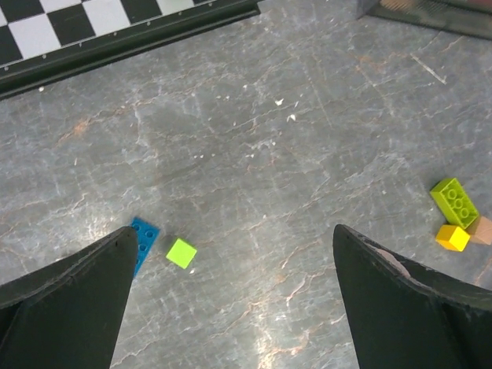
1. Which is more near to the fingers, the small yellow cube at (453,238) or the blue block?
The blue block.
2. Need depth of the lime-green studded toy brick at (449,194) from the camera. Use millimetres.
448 mm.
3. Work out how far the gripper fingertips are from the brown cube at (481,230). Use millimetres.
446 mm.
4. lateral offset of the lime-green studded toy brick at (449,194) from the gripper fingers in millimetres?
Right: 284 mm.
